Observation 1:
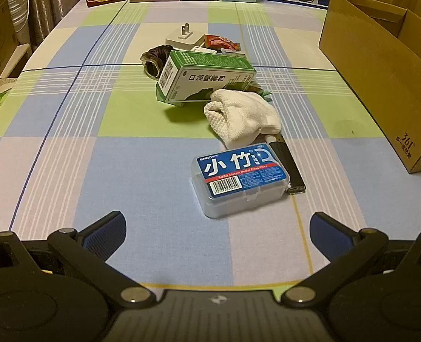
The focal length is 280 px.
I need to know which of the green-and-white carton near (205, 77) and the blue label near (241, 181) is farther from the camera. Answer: green-and-white carton
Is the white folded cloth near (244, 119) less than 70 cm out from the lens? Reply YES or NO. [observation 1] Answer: YES
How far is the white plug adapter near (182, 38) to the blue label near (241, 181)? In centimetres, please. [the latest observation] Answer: 30.1
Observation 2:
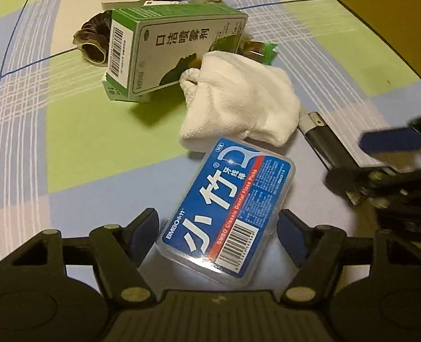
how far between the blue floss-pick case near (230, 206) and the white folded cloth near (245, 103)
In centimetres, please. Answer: 6.8
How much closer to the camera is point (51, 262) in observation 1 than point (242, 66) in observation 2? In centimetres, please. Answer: 10.9
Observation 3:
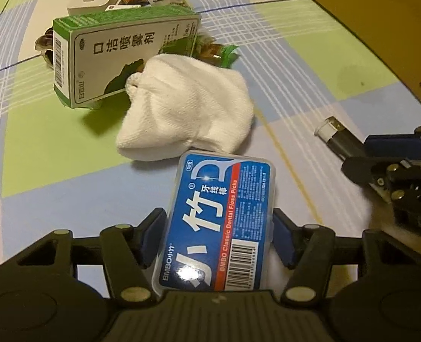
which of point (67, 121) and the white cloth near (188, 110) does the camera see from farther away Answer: point (67, 121)
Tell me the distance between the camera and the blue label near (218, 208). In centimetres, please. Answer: 14.0
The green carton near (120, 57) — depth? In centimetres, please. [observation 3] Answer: 17.3
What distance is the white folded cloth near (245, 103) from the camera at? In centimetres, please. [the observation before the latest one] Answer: 17.7
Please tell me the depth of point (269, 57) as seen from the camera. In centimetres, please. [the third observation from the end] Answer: 47.0
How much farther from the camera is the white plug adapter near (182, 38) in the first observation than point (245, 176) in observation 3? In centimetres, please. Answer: 28.5
